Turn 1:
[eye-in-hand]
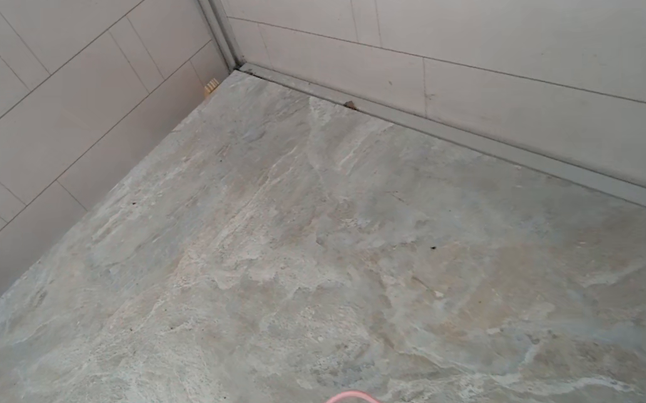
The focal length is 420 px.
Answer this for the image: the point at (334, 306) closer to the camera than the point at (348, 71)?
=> yes
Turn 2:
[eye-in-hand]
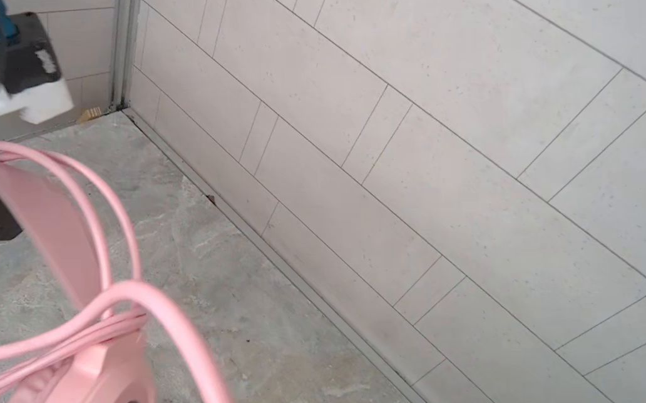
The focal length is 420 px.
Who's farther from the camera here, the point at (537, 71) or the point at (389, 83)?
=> Comparing the point at (537, 71) with the point at (389, 83), the object at greater depth is the point at (389, 83).
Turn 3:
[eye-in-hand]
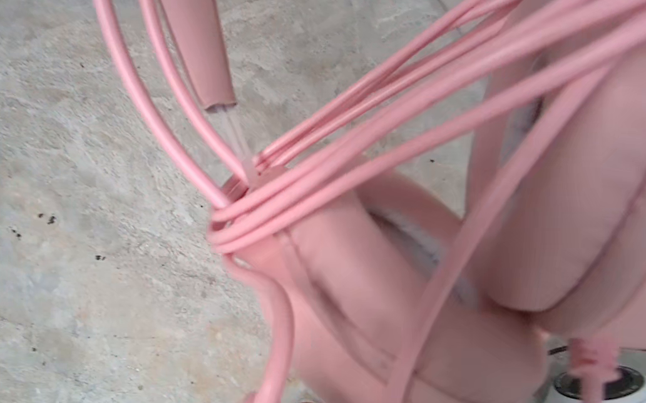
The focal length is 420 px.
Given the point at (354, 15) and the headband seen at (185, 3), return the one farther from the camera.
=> Looking at the point at (354, 15) and the headband seen at (185, 3), the one further back is the point at (354, 15).
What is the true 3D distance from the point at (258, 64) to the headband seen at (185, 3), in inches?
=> The straight-line distance between the point at (258, 64) and the headband seen at (185, 3) is 11.6 inches.
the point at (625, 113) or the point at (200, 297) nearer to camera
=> Of the point at (625, 113) and the point at (200, 297), nearest the camera position is the point at (625, 113).
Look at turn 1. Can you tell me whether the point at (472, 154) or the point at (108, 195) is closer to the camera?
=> Of the two, the point at (472, 154) and the point at (108, 195), the one nearest the camera is the point at (472, 154).
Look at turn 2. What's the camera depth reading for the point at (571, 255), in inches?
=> The distance between the camera and the point at (571, 255) comes out to 19.6 inches.
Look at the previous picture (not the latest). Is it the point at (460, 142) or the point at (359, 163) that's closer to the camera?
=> For the point at (460, 142) versus the point at (359, 163), closer to the camera is the point at (460, 142).
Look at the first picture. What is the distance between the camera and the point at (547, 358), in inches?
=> From the lens, the point at (547, 358) is about 14.8 inches away.
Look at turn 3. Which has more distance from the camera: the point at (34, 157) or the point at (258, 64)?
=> Between the point at (258, 64) and the point at (34, 157), the one lying at greater depth is the point at (258, 64).
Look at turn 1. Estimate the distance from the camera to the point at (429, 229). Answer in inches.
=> From where the picture was taken, the point at (429, 229) is about 18.7 inches away.
